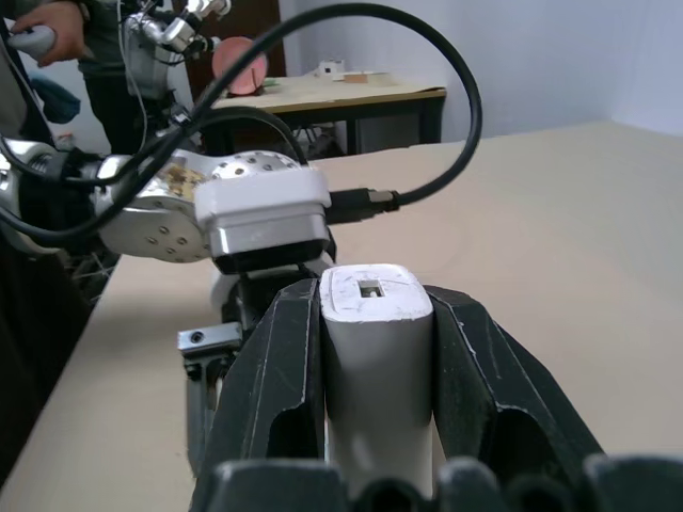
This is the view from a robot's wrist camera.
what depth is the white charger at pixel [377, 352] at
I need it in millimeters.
78 mm
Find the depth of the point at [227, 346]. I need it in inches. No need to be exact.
7 in
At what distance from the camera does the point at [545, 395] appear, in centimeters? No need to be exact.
6 cm
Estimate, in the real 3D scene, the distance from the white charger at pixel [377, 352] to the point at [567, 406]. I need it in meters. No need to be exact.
0.03 m
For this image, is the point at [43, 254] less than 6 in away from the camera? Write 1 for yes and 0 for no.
0
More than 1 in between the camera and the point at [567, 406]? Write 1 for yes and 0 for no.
1
